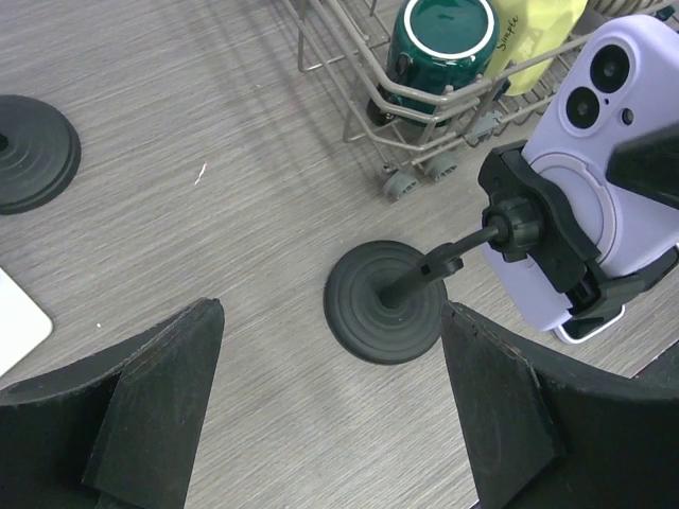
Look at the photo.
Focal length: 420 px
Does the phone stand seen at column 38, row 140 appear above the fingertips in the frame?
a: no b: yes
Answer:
b
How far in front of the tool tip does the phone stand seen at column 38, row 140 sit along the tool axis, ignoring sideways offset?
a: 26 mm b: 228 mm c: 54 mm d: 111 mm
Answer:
b
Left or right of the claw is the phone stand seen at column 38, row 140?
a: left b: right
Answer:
a
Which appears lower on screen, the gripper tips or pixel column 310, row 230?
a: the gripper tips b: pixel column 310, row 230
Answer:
a
